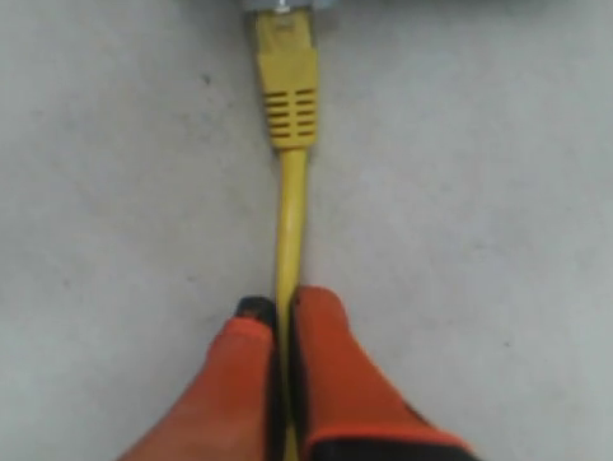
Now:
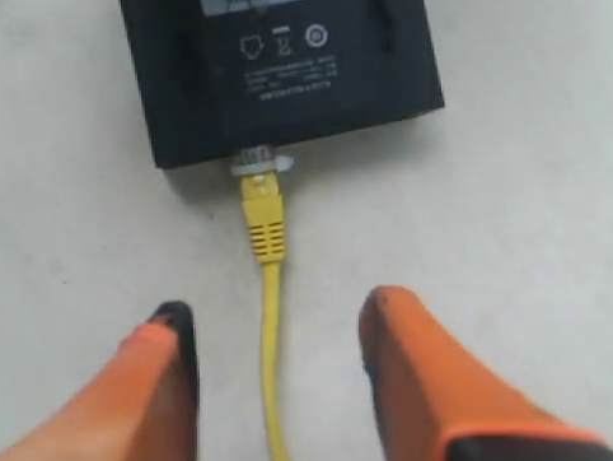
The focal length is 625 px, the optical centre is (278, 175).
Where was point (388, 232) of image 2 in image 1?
[464, 115]
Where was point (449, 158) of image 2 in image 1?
[567, 10]
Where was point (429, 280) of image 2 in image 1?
[512, 187]
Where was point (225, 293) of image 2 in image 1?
[223, 188]
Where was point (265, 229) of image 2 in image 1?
[289, 99]
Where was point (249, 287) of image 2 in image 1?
[258, 181]
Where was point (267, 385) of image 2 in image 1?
hidden
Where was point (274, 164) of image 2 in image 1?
out of view
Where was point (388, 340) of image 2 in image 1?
on the gripper
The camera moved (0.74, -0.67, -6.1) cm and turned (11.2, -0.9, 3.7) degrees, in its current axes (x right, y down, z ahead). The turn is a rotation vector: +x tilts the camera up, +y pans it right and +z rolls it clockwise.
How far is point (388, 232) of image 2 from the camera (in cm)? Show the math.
Same point in image 1: (464, 115)
Lens distortion: small
Corrected for the turn = (464, 115) rotated by (-11.2, 0.9, -3.7) degrees = (474, 225)
Parallax in x = 474 - 388 = 86 px
Pixels from centre = 474 - 278 = 196 px
Depth = (focal length × move right - pixels from centre × move ahead) / parallax = (625 × 0.74 - 196 × (-6.1)) / 86 = (462.5 - (-1195.6)) / 86 = 1658.1 / 86 = 19.3 cm
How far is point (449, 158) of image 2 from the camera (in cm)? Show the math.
Same point in image 1: (567, 10)
Lens distortion: small
Corrected for the turn = (567, 10) rotated by (-11.2, 0.9, -3.7) degrees = (562, 117)
Parallax in x = 562 - 449 = 113 px
Pixels from centre = 562 - 278 = 284 px
Depth = (focal length × move right - pixels from centre × move ahead) / parallax = (625 × 0.74 - 284 × (-6.1)) / 113 = (462.5 - (-1732.4)) / 113 = 2194.9 / 113 = 19.4 cm
